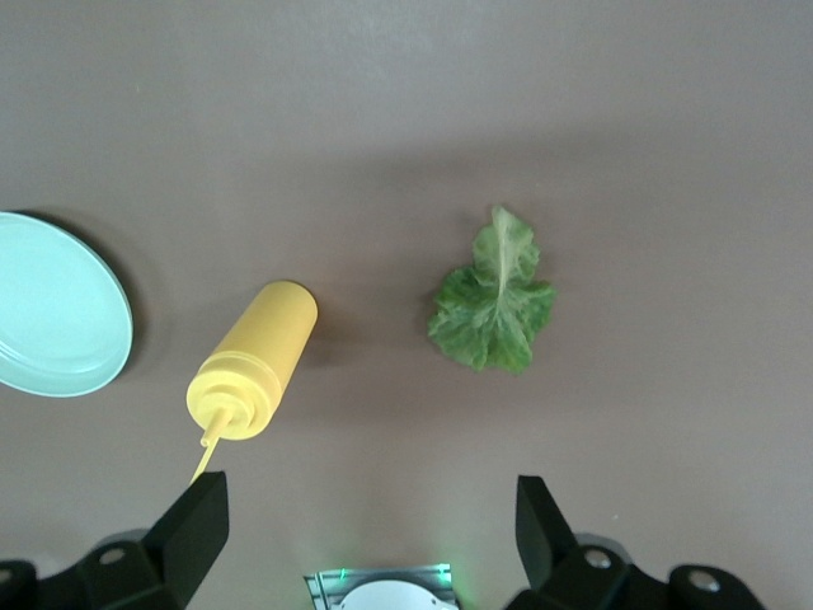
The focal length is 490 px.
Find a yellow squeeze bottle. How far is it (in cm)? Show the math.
Location: (235, 393)
Endpoints: (209, 358), (278, 403)
Span in the image = sqrt((278 - 209)^2 + (403 - 358)^2) = 82 px
Physical span ≈ 5.9 cm
Distance = focal length * physical span / span in the image = 490 * 5.9 / 82 = 35.3 cm
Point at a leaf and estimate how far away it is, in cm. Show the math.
Location: (492, 311)
Endpoints: (465, 364), (531, 232)
Span in the image = sqrt((531 - 465)^2 + (364 - 232)^2) = 148 px
Physical span ≈ 14.8 cm
Distance = focal length * physical span / span in the image = 490 * 14.8 / 148 = 49.0 cm
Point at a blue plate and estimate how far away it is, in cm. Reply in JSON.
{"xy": [66, 320], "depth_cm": 50.1}
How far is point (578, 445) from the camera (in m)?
0.557
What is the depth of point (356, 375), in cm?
52.7
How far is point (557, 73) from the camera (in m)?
0.397
